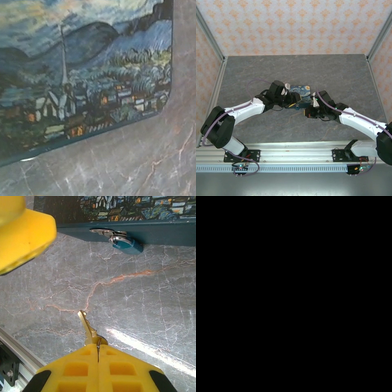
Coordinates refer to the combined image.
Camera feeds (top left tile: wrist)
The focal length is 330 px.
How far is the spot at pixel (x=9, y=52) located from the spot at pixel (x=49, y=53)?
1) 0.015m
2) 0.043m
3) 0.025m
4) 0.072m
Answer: 1
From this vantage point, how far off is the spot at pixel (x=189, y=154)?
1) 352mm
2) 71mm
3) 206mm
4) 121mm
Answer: 1
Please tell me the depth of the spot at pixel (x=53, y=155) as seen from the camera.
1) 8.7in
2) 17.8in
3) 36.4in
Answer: 1
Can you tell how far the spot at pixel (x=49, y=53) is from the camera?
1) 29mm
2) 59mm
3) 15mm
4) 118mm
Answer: 4
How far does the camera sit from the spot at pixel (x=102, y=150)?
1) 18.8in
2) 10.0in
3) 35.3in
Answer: 2
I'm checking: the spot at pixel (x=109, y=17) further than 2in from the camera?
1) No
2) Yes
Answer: 2
